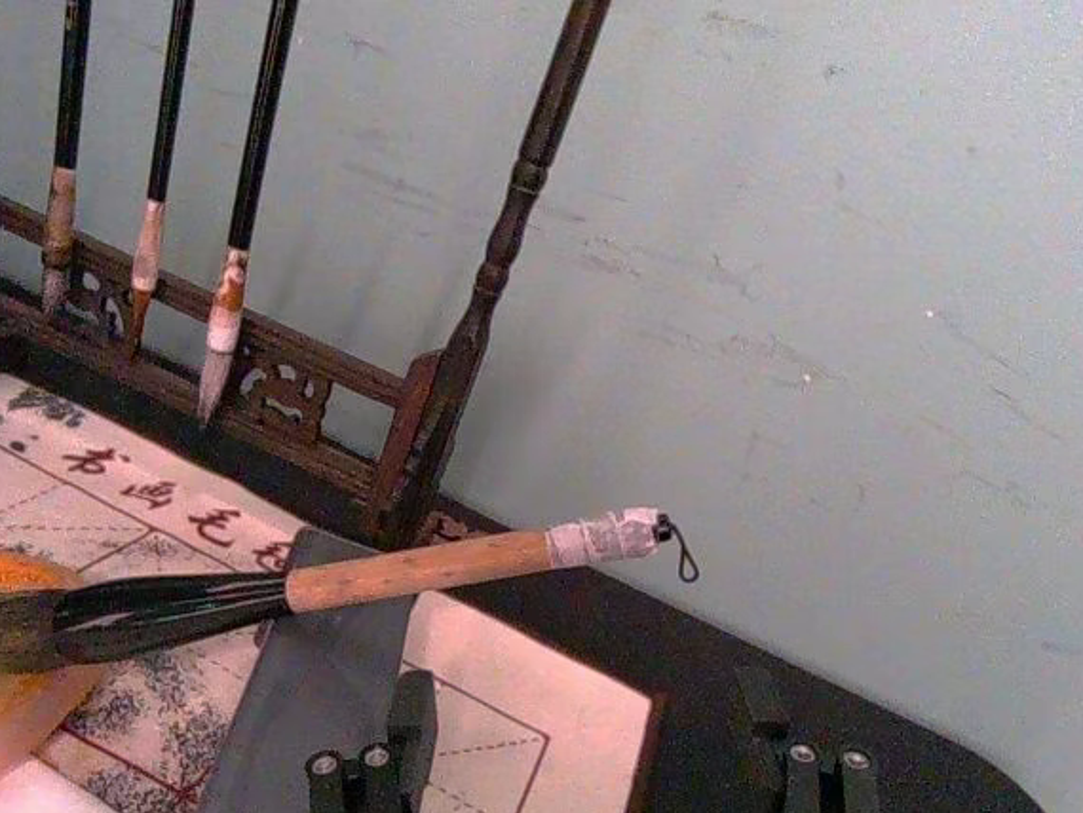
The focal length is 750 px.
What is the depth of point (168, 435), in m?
0.401
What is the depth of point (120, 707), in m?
0.256
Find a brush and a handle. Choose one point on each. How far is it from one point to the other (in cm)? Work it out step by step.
Brush: at (227, 302), depth: about 30.2 cm
Handle: at (616, 536), depth: about 21.6 cm
Offset in the image plane: about 17.3 cm
Depth offset = 30.2 - 21.6 = 8.6 cm
Straight-line distance = sqrt(offset in the image plane^2 + depth offset^2) = sqrt(17.3^2 + 8.6^2) = 19.3 cm
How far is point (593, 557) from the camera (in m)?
0.218
